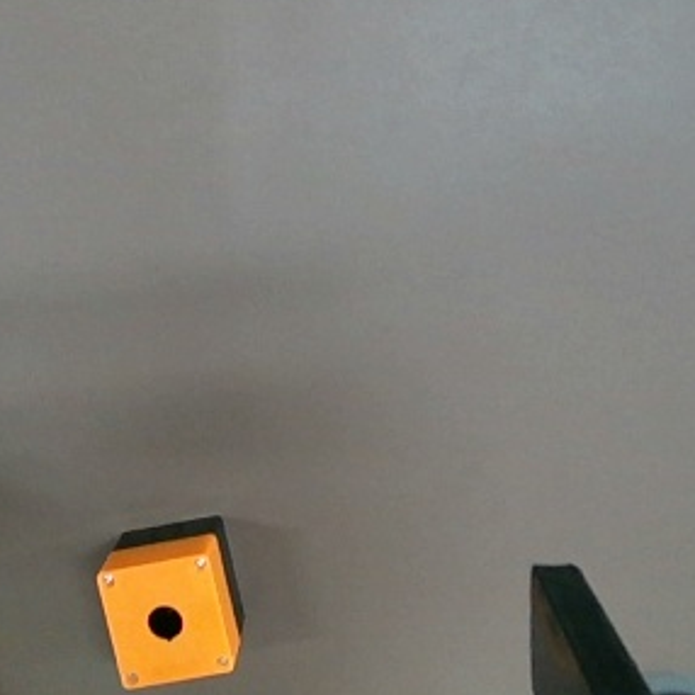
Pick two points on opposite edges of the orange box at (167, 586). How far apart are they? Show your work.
Actual size ~ 9.7 cm
Edges: (155, 527), (186, 679)
Apparent size = sqrt((186 - 155)**2 + (679 - 527)**2) = 155 px
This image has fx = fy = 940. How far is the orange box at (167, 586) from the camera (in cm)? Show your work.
Distance = focal length * actual size / apparent size = 940 * 9.7 / 155 = 58.8 cm
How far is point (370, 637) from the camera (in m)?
0.640
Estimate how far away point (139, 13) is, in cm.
60.1
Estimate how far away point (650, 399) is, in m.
0.611
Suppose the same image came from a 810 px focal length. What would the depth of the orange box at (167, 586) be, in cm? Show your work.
Distance = focal length * actual size / apparent size = 810 * 9.7 / 155 = 50.7 cm
